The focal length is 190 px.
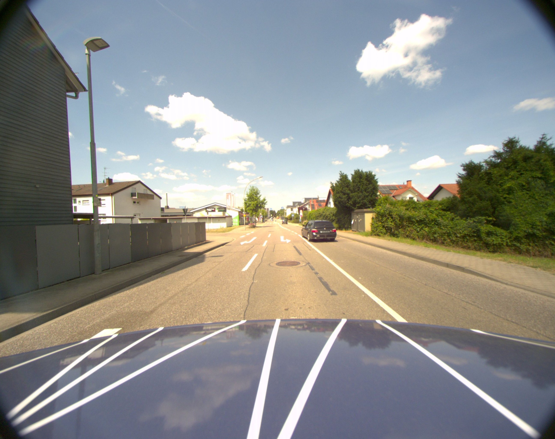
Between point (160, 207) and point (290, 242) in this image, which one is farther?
point (160, 207)

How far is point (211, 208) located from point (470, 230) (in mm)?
49796

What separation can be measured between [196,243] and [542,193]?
871 inches

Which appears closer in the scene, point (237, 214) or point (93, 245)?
point (93, 245)

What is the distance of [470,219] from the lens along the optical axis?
14.7m

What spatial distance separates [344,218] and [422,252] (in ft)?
45.9

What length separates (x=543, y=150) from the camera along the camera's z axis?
41.9 ft

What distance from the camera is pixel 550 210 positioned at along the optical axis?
1156cm

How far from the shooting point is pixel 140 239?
7.62 metres

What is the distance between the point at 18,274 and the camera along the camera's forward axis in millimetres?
4054

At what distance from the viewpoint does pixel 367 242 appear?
12285 millimetres

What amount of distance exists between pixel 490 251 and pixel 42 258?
20403 millimetres

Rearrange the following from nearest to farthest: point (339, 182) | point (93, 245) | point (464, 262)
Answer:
point (93, 245) < point (464, 262) < point (339, 182)

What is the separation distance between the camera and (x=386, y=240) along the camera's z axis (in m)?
12.7

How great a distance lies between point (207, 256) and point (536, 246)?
19565mm

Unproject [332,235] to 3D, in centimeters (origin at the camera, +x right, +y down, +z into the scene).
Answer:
(325, 81, 1181)

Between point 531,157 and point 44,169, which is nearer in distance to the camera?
point 44,169

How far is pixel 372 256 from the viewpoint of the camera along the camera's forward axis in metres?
8.42

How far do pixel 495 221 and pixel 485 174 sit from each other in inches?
139

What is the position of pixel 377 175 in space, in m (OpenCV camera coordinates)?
(9.81, -4.56, 19.31)

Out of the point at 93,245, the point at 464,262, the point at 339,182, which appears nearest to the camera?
the point at 93,245

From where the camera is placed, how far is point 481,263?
20.7 ft

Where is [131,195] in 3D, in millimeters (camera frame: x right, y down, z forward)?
(-30509, -5430, 40392)
